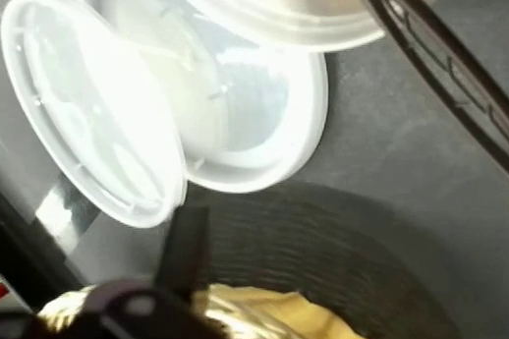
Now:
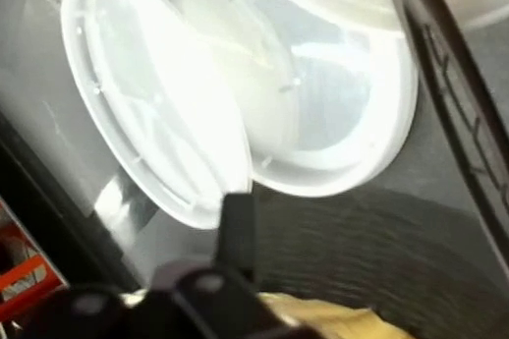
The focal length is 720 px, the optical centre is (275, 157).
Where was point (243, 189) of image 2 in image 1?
[180, 192]
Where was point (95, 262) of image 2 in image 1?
[38, 267]
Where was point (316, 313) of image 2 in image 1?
[249, 297]
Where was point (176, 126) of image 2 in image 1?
[114, 133]
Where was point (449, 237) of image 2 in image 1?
[363, 222]
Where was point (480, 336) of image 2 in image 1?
[394, 309]
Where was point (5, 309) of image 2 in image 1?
out of view
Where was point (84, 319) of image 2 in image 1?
on the gripper
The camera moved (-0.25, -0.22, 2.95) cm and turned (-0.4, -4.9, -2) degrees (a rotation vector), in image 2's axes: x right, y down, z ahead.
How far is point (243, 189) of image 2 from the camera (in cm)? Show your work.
Same point in image 1: (180, 192)
Lens distortion: small
Without the rotation = (180, 192) rotated by (0.4, 4.9, 2) degrees = (241, 184)
Shift in y = 184 - 189 = -5 px, too small to triangulate
Estimated depth ~ 28.1 cm
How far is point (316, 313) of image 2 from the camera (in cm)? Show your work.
Same point in image 1: (249, 297)
Lens distortion: small
Without the rotation = (249, 297) rotated by (0.4, 4.9, 2) degrees = (306, 292)
Shift in y = 292 - 313 = -21 px
Pixels from centre = 292 - 157 = 135 px
Depth = (focal length * move down - pixels from centre * move ahead) / shift = (720 * (-0.22) - 135 * 2.95) / (-21) = (-158.4 - 398.25) / (-21) = -556.65 / (-21) = 26.5 cm
